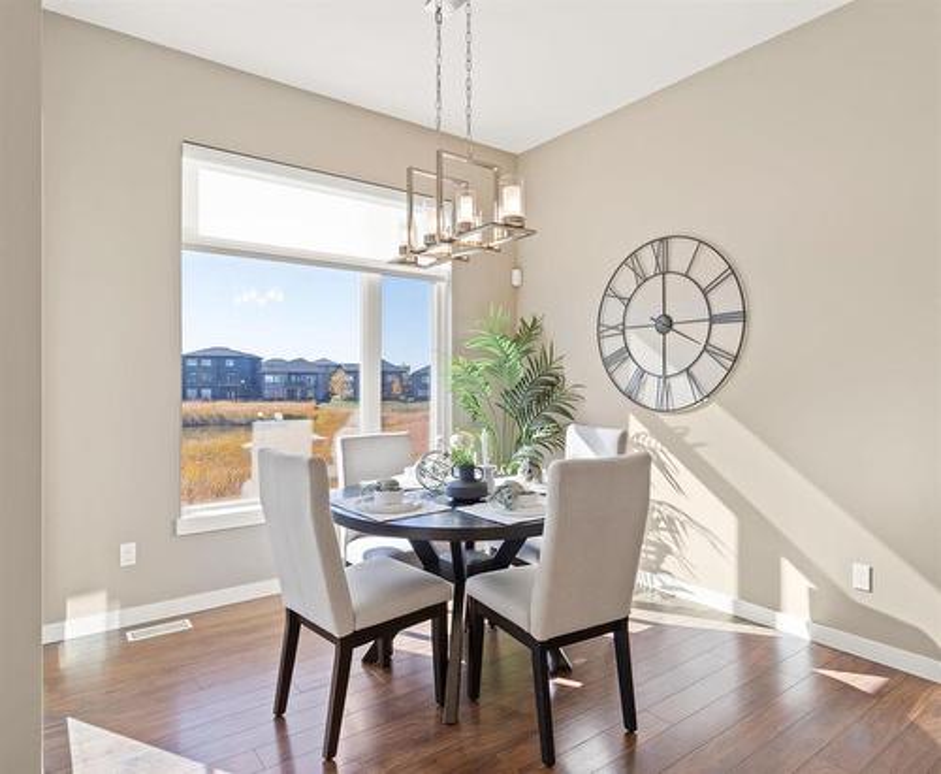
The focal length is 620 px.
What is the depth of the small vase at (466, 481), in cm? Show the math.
Edges: (444, 487), (487, 488)
Actual span ≈ 17.8 cm
Span in pixels = sqrt((487 - 444)^2 + (488 - 487)^2) = 43 px
Depth = focal length * actual span / span in pixels = 620 * 17.8 / 43 = 256.7 cm
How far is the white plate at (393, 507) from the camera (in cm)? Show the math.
Edges: (356, 507), (422, 506)
Actual span ≈ 25.0 cm
Span in pixels = sqrt((422 - 356)^2 + (507 - 506)^2) = 66 px
Depth = focal length * actual span / span in pixels = 620 * 25.0 / 66 = 234.8 cm
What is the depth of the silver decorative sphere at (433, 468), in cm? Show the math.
Edges: (433, 449), (433, 491)
Actual span ≈ 19.2 cm
Span in pixels = 491 - 449 = 42 px
Depth = focal length * actual span / span in pixels = 620 * 19.2 / 42 = 283.4 cm
